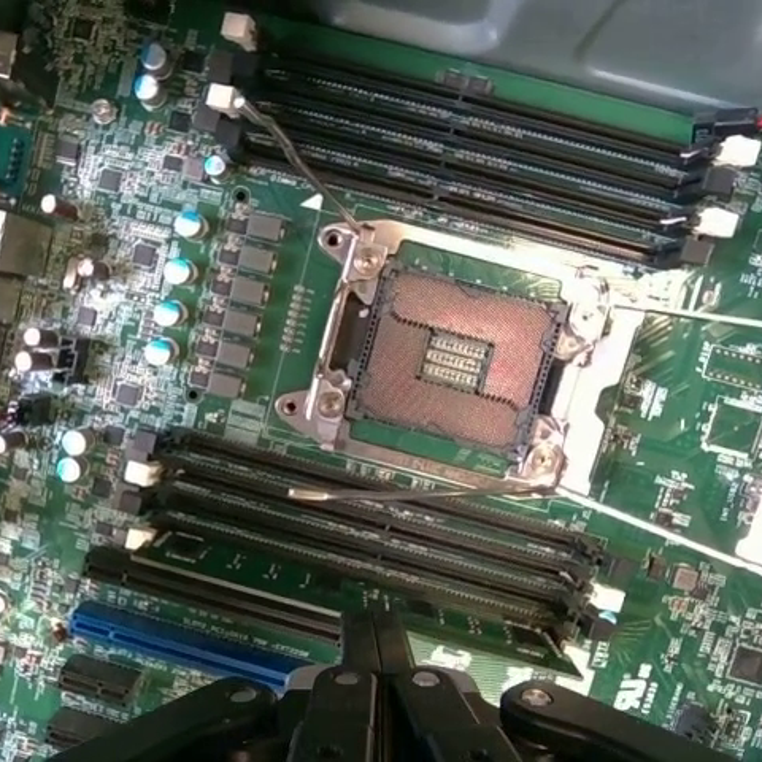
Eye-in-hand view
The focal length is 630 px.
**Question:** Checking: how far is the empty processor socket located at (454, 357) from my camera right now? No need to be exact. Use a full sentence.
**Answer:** Along the camera's viewing axis, the empty processor socket located at (454, 357) is 20 centimeters out.

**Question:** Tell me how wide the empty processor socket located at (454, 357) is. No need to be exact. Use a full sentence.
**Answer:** For the empty processor socket located at (454, 357), the width is 6 centimeters.

